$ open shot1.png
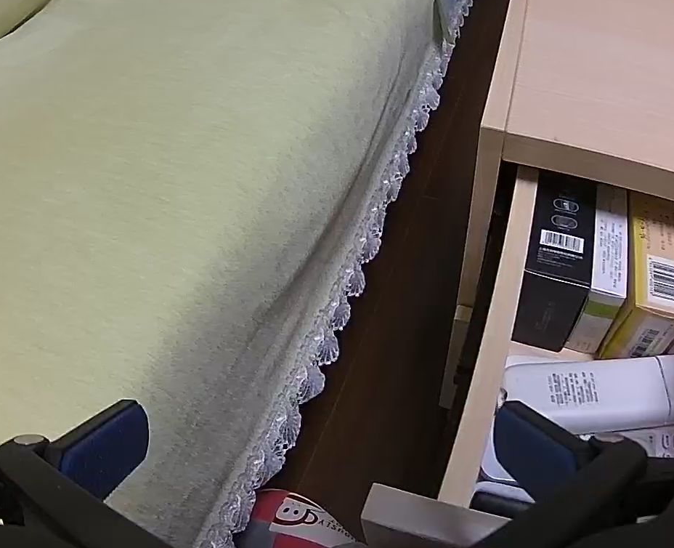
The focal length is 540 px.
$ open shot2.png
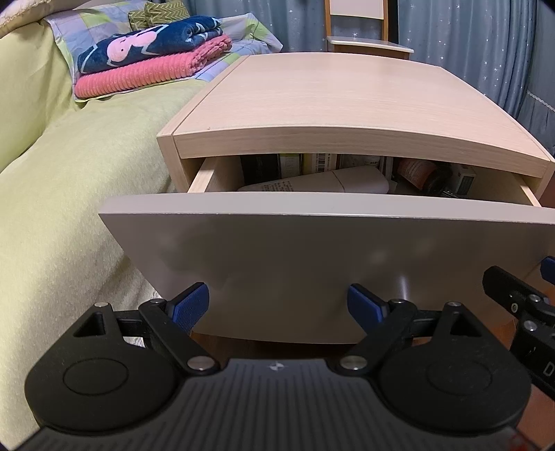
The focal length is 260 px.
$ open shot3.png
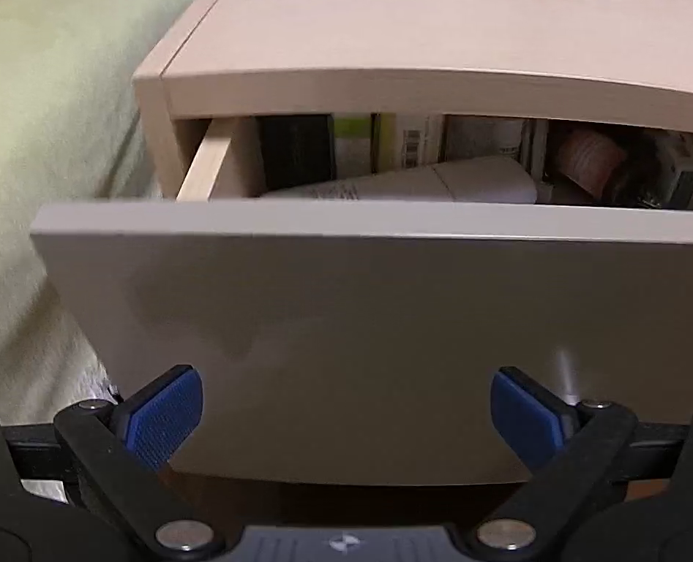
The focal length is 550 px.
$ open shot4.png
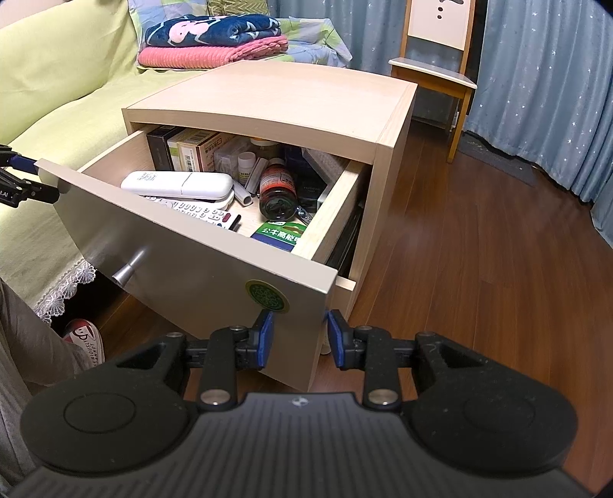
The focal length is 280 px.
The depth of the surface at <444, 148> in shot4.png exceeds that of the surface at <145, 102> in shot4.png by 97.4 centimetres.
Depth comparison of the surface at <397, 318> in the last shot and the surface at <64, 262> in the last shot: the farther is the surface at <397, 318> in the last shot.
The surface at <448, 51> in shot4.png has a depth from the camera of 114.7 centimetres.
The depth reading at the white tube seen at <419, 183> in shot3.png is 30.6 centimetres.
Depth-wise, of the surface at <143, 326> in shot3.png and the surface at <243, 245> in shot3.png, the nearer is the surface at <243, 245> in shot3.png.
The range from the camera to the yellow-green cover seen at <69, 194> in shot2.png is 26.9 centimetres.
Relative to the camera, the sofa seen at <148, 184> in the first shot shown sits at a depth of 41.0 centimetres.
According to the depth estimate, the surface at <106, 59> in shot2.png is 56.7 centimetres from the camera.
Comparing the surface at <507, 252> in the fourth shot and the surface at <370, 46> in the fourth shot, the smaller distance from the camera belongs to the surface at <507, 252> in the fourth shot.
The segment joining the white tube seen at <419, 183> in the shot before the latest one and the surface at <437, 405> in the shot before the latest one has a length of 14.2 centimetres.
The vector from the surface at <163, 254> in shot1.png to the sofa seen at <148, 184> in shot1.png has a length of 7.3 centimetres.
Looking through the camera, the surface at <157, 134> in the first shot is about 44.6 centimetres away.
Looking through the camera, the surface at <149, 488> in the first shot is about 33.7 centimetres away.
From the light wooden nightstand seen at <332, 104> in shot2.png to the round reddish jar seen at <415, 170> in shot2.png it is 13.9 centimetres.
